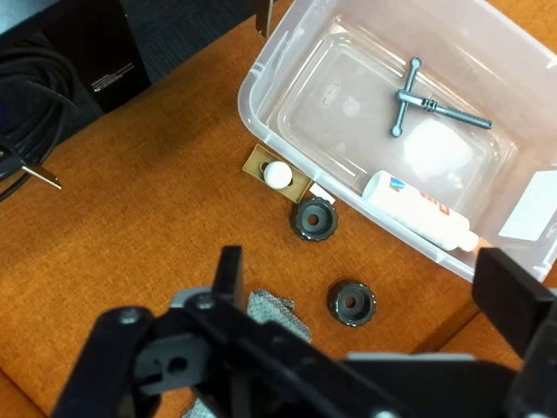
Work out how far the plastic container at (467, 51) is from the spot at (430, 305). [centimetres] 33.5 centimetres.
The plastic container at (467, 51) is how far from the camera? [centimetres] 53.5 centimetres.
Camera-wise, the spot at (475, 132) or the spot at (483, 356), which is closer? The spot at (483, 356).
How far does the camera sit from the spot at (483, 326)? [centimetres] 56.8 centimetres.
What depth does the camera see the spot at (22, 253) at? [centimetres] 51.4 centimetres.
What is the distance between the camera and the spot at (352, 296)? [centimetres] 55.5 centimetres.
Compute the depth of the spot at (0, 297) in camera coordinates. [centimetres] 50.6 centimetres.
